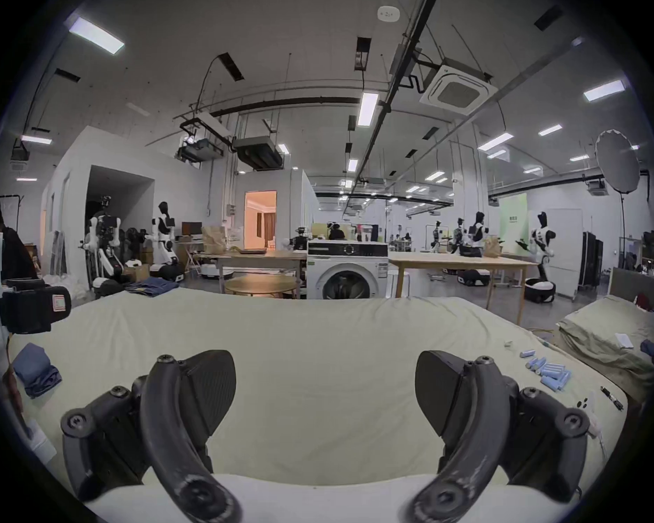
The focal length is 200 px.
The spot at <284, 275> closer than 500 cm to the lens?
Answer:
Yep.
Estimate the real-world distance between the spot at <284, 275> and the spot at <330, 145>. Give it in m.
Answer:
About 7.642 m.
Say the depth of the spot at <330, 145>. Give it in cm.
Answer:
About 770.0 cm.
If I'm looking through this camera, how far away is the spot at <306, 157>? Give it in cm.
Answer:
About 794.2 cm.
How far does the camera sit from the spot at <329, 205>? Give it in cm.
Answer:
About 816.7 cm.
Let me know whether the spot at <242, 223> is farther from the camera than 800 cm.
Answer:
Nope.
